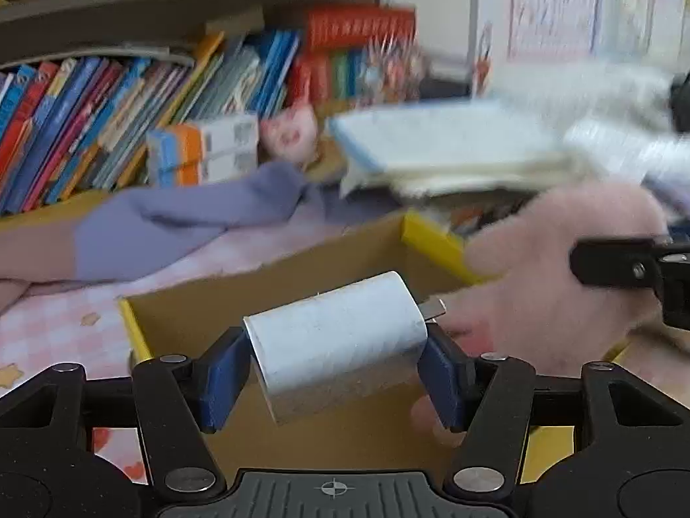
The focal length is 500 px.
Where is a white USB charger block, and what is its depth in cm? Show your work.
Pixel: (338, 345)
Edges: (260, 371), (423, 319)
Apparent span = √((423 − 260)² + (371 − 319)²) = 171 px
Real span ≈ 4.7 cm
Distance = focal length × real span / apparent span = 500 × 4.7 / 171 = 13.7 cm
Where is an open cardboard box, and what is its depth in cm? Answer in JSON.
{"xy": [202, 308], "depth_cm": 32.5}
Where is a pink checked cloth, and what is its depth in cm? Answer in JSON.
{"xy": [24, 334], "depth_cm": 41.6}
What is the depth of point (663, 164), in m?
0.514
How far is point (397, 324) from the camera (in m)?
0.133
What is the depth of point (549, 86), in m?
1.226
